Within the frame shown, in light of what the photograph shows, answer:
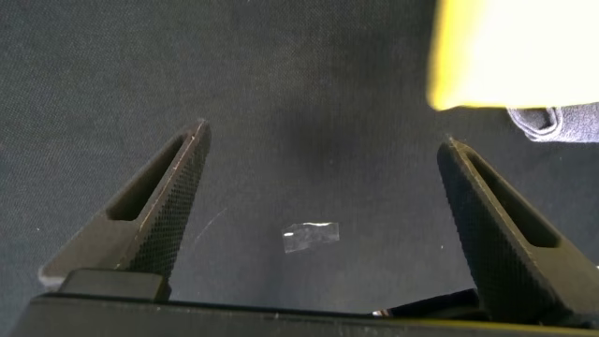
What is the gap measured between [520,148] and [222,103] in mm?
291

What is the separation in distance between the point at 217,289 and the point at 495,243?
1.006ft

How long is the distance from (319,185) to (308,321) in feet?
0.790

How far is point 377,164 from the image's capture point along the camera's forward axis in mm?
287

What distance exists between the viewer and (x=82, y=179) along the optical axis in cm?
25.9

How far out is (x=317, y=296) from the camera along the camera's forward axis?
35.4 cm

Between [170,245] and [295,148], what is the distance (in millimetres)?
186

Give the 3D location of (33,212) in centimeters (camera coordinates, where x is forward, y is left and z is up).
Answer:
(26.7, 23.2, -4.1)

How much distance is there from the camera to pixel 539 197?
328 mm

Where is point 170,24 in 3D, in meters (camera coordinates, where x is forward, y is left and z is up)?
(0.218, 0.089, 0.103)

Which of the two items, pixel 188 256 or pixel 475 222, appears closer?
pixel 475 222

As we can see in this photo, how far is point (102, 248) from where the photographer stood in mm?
70

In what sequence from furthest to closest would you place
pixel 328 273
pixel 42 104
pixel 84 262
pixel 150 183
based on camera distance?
pixel 328 273 > pixel 42 104 > pixel 150 183 > pixel 84 262

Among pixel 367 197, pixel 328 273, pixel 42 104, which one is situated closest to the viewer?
pixel 42 104

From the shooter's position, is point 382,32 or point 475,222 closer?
point 475,222

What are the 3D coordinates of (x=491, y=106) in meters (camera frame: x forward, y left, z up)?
(0.275, -0.182, 0.056)

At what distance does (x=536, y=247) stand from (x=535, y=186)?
1.030 ft

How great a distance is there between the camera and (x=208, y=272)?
12.65 inches

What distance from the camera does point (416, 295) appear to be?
14.65 inches

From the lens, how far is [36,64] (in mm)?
219

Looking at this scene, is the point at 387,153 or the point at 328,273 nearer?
the point at 387,153

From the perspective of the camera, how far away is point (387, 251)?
1.103ft

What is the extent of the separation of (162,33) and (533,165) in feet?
1.205
